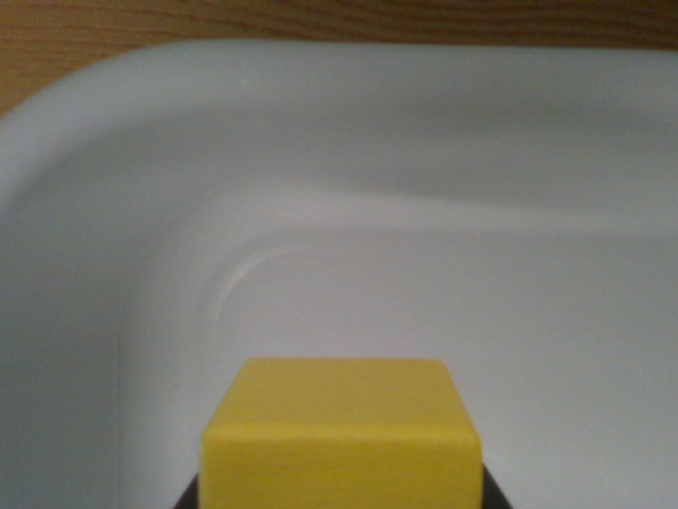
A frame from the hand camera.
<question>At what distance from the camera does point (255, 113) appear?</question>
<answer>roughly 160 millimetres</answer>
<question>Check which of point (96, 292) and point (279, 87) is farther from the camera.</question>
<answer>point (96, 292)</answer>
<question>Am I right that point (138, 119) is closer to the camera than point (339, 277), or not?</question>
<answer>yes</answer>
